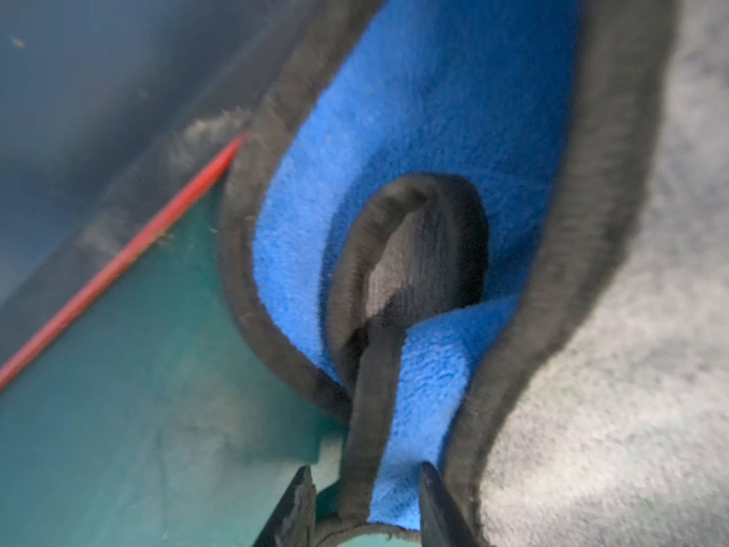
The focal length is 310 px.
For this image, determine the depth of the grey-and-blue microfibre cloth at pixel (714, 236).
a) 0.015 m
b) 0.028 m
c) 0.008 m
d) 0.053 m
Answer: d
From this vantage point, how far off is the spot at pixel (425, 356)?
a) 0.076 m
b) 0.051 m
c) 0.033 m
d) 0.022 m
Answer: a
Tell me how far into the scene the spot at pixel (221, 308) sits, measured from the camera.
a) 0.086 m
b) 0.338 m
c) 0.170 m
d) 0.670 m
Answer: a
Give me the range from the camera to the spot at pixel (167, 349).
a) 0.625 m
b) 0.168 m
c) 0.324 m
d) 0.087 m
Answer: d
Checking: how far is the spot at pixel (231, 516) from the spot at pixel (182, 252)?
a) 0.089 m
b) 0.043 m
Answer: a
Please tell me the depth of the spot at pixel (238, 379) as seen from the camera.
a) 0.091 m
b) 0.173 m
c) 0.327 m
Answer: a
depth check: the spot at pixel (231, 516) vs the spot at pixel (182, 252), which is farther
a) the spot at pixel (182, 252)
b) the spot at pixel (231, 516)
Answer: b
